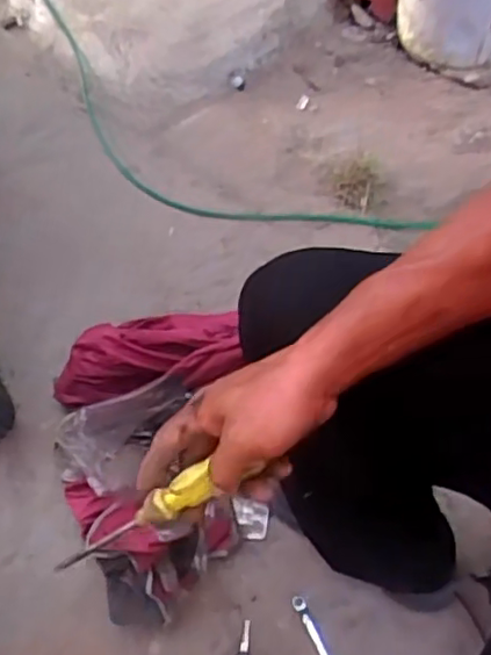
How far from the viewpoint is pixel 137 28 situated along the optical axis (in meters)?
1.475

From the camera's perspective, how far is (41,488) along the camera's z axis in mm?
995

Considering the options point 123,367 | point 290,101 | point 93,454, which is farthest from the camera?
point 290,101

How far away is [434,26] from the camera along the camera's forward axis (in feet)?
4.370

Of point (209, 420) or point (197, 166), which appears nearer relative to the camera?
point (209, 420)

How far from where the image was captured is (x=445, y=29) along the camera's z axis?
1.326 m

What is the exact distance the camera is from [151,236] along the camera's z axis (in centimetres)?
124.0

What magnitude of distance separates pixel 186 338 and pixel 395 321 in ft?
1.596

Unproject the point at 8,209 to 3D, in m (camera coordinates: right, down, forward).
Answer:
(-0.416, -0.208, 1.254)

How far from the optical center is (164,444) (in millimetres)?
509

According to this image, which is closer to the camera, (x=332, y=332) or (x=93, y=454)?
(x=332, y=332)

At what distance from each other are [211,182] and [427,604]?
0.793 meters

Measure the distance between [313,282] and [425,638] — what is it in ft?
1.630

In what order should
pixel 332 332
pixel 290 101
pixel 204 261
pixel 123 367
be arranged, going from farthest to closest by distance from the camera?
1. pixel 290 101
2. pixel 204 261
3. pixel 123 367
4. pixel 332 332

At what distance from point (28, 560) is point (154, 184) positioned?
2.256 feet

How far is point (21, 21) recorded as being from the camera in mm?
1618

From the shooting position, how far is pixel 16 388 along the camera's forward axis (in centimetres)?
107.3

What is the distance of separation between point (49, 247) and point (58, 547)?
0.512m

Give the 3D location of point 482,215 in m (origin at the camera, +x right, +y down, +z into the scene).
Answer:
(0.161, -0.076, 0.477)

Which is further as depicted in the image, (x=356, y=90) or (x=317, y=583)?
(x=356, y=90)

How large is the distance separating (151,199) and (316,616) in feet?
2.475

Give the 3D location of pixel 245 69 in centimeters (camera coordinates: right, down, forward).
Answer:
(0.0, -52.3, 142.2)

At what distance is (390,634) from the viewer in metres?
0.861
